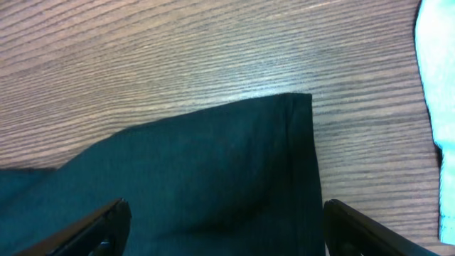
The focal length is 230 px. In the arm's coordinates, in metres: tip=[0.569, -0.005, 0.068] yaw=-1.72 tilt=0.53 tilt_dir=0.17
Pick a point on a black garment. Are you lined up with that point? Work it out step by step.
Black garment: pixel (210, 169)
Where the gripper would land: (242, 184)
Offset right in the image ≈ -0.023 m
Offset up in the image ≈ 0.009 m
Image right, in the arm's axes = (cos(yaw), sin(yaw)) = (cos(-1.72), sin(-1.72)) = (-0.149, -0.989)
Image up, in the arm's axes = (-sin(yaw), cos(yaw)) = (0.989, -0.149)
Move = offset right · image right + offset up · image up = -0.023 · (-0.149, -0.989) + 0.009 · (0.989, -0.149) = (0.012, 0.021) m
Target = tip + move = (0.569, -0.005) + (0.012, 0.021) = (0.581, 0.016) m
Length of the move = √(0.012² + 0.021²) = 0.024 m
Lined up (within 0.02 m)? 0.024 ≥ 0.02, so no
